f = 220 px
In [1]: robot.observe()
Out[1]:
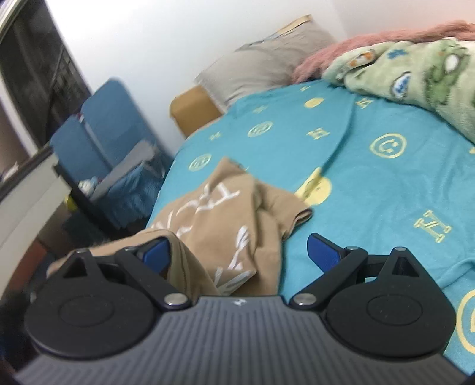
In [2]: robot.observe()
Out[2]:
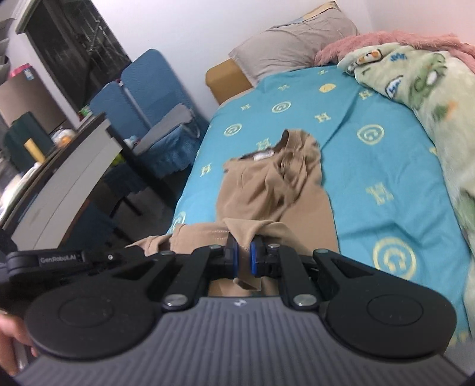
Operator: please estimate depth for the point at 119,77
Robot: The camera is 137.0 centimeters from the point at 119,77.
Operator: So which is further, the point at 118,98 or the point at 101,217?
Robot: The point at 118,98.
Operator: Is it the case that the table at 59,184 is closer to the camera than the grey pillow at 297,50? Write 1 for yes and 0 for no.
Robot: 1
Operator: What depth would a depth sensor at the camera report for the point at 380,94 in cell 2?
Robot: About 54.5 centimeters.
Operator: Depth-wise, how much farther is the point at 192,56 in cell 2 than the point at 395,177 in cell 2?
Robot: About 83.2 centimeters.
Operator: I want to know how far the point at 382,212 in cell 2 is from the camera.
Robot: Roughly 32.5 centimeters from the viewpoint.
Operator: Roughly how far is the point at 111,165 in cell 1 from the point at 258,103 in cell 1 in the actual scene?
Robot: I get 105.5 centimeters.
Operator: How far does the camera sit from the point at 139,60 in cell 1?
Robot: The camera is 100.4 centimeters from the point at 139,60 in cell 1.
